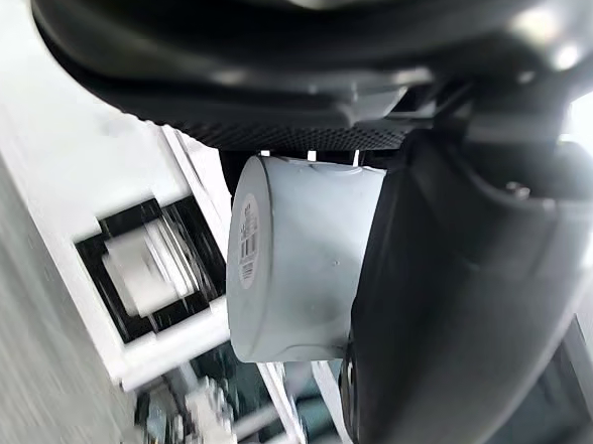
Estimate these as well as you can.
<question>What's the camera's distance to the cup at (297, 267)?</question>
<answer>The cup at (297, 267) appears at a camera distance of 87 millimetres.</answer>
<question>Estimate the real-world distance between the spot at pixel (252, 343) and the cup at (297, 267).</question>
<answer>Going straight from the spot at pixel (252, 343) to the cup at (297, 267) covers 28 millimetres.</answer>
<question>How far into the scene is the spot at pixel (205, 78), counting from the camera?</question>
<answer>The spot at pixel (205, 78) lies at roughly 49 millimetres from the camera.</answer>
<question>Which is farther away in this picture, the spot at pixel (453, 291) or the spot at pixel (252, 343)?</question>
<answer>Between the spot at pixel (453, 291) and the spot at pixel (252, 343), the one lying at greater depth is the spot at pixel (252, 343).</answer>
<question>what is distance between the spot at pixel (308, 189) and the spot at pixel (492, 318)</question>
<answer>A string stretched from the spot at pixel (308, 189) to the spot at pixel (492, 318) would measure 58 millimetres.</answer>
